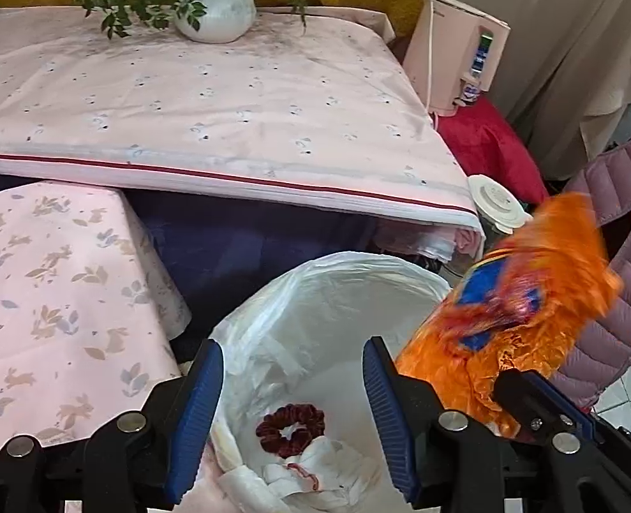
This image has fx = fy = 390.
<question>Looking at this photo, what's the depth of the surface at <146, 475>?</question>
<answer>6.7 centimeters.</answer>
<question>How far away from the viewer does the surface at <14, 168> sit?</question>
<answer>35.0 centimeters.</answer>
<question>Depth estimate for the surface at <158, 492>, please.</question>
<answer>6.5 centimeters.</answer>
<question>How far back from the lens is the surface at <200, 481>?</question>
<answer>22.1 centimeters.</answer>
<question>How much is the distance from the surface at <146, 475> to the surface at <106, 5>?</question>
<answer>68.6 centimeters.</answer>
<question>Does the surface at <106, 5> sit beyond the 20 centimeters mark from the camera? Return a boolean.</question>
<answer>True</answer>
